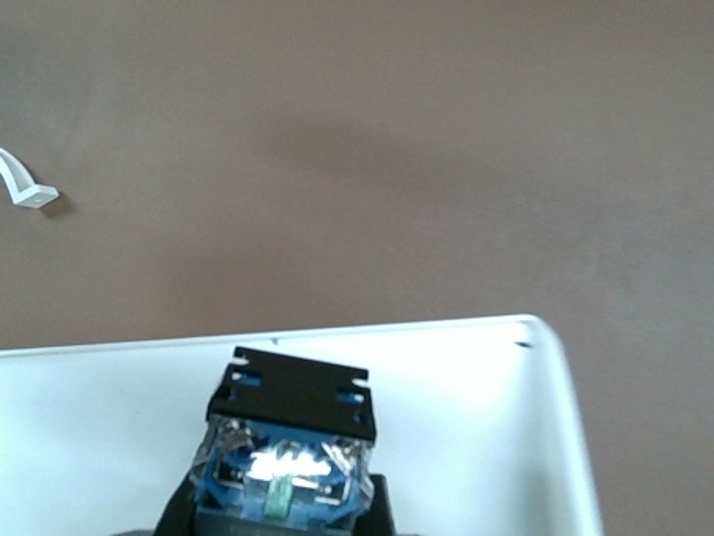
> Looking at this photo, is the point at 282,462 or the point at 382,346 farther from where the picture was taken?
The point at 382,346 is the farther one.
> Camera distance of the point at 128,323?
The point at 128,323 sits about 0.460 m away.
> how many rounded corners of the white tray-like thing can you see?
just one
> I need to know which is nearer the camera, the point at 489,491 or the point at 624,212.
It looks like the point at 489,491 is nearer.
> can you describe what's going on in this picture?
a black and clear device with blue parts inside sits at the bottom, in front of a white tray-like surface with a rounded corner. behind it is a plain brown surface, with a small curved white piece at the left edge.
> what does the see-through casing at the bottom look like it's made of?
it looks like clear plastic.
